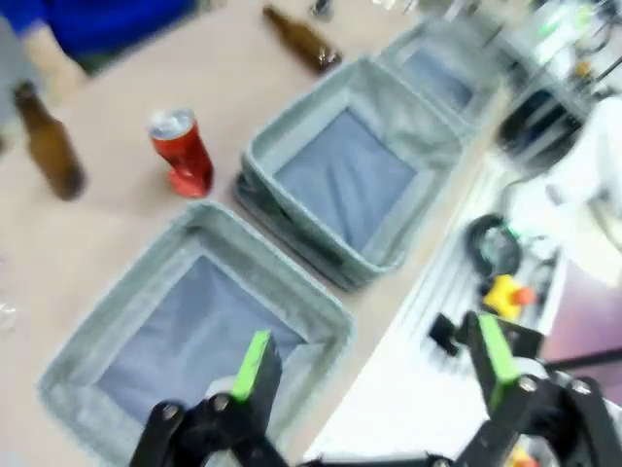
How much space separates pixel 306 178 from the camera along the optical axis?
495 mm

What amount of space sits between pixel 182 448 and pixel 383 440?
1.826 ft

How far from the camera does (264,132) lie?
390 millimetres

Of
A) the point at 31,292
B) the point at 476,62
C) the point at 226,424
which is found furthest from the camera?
the point at 476,62

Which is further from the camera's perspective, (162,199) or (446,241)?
(446,241)

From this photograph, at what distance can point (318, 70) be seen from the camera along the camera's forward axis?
1.868 ft

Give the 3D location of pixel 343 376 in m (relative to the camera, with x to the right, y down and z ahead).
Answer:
(0.041, 0.173, 0.421)

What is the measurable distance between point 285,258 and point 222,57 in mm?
404

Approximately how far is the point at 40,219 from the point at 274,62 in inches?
18.03

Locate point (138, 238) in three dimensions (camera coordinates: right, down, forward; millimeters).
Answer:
(-215, 0, 402)

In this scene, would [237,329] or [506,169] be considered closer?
[237,329]

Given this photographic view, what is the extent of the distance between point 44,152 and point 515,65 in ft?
6.105

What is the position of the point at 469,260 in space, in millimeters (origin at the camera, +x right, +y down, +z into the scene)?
(352, 48, 727)

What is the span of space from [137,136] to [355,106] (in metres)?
0.344

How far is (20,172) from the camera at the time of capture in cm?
37.3

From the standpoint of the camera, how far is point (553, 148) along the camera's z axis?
1.632m

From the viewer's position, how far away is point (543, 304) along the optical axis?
72.2cm

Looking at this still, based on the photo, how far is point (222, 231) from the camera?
37.5cm

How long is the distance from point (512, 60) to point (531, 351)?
151.2 cm

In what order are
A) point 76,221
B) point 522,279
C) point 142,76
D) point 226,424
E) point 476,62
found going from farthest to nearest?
1. point 522,279
2. point 476,62
3. point 142,76
4. point 76,221
5. point 226,424

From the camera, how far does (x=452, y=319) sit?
666mm

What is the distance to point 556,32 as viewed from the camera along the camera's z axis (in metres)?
1.391

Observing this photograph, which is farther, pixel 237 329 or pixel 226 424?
pixel 237 329
